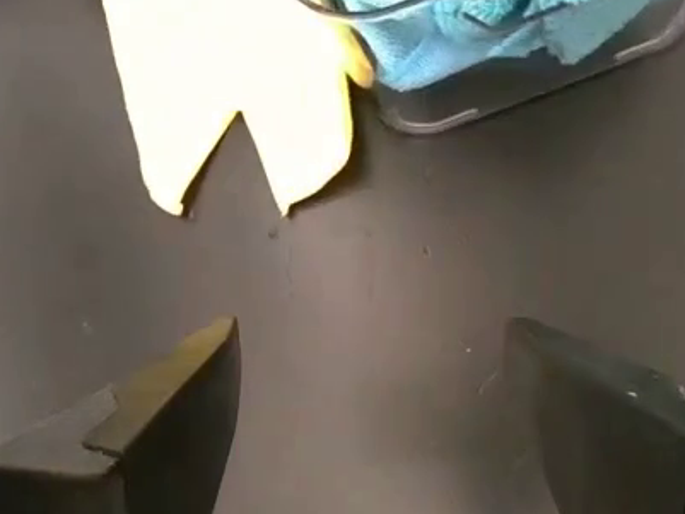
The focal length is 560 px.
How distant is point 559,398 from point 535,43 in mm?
161

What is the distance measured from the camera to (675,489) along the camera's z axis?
0.063 m

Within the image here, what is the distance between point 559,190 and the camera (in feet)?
0.783

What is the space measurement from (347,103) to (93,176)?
0.147m

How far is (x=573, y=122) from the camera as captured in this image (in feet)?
0.801

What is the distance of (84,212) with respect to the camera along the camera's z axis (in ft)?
0.962

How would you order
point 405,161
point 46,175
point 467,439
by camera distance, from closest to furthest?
1. point 467,439
2. point 405,161
3. point 46,175

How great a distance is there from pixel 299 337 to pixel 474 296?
0.079m

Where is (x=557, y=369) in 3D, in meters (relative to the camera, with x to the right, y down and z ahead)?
(0.033, 0.017, 0.086)

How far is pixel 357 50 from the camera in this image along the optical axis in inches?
8.98

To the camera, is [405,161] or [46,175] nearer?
[405,161]

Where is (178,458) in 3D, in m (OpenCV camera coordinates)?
(-0.022, 0.027, 0.073)

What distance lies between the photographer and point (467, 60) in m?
0.222

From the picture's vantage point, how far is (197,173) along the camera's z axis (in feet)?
0.927

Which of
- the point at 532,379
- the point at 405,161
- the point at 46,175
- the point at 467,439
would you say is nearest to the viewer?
the point at 532,379

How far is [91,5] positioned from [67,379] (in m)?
0.220

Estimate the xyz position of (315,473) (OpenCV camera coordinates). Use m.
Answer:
(-0.012, 0.092, 0.235)

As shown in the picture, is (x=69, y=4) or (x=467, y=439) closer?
(x=467, y=439)

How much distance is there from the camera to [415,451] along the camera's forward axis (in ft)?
0.746

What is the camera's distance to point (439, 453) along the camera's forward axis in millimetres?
225

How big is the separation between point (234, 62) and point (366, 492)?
0.206 metres

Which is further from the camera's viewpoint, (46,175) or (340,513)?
(46,175)

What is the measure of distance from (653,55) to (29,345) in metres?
0.329
